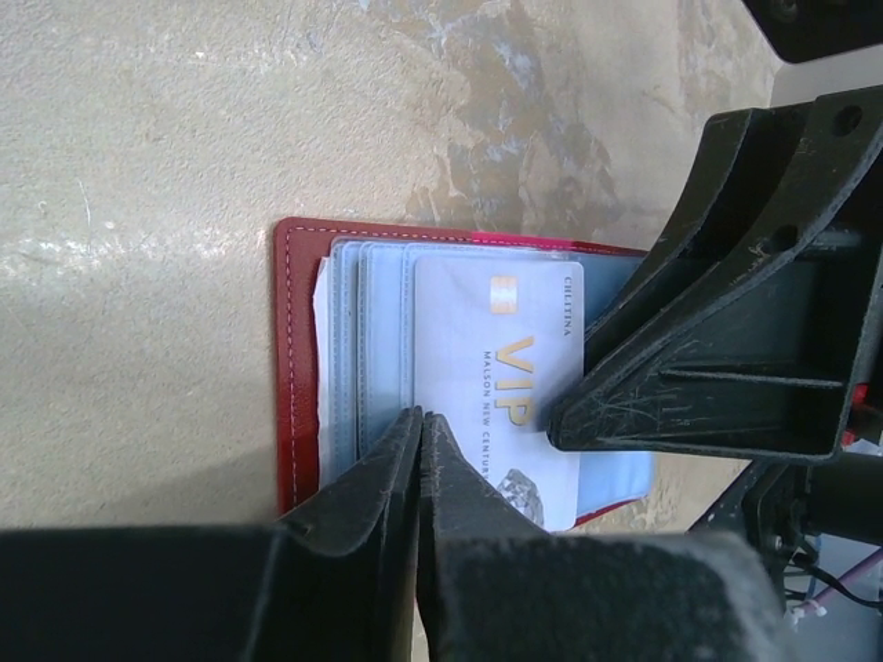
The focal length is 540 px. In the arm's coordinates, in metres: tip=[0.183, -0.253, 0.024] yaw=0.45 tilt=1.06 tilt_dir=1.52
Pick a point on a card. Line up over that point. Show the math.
Card: pixel (498, 323)
Going straight down, the gripper lands at: (387, 418)
Offset right in the picture ≈ 0.018 m
Offset up in the picture ≈ 0.028 m
Picture right, in the arm's axes = (cos(yaw), sin(yaw)) = (cos(0.45), sin(0.45)) = (0.900, 0.435)
Picture up, in the arm's axes = (-sin(yaw), cos(yaw)) = (-0.435, 0.900)
Move = offset right · picture right + offset up · picture up = 0.018 · (0.900, 0.435) + 0.028 · (-0.435, 0.900) = (0.004, 0.033) m
Goal = tip + move = (0.183, -0.253) + (0.004, 0.033) = (0.187, -0.220) m
Length of the move = √(0.004² + 0.033²) = 0.033 m
Lined up already (within 0.02 m)? 0.033 ≥ 0.02, so no
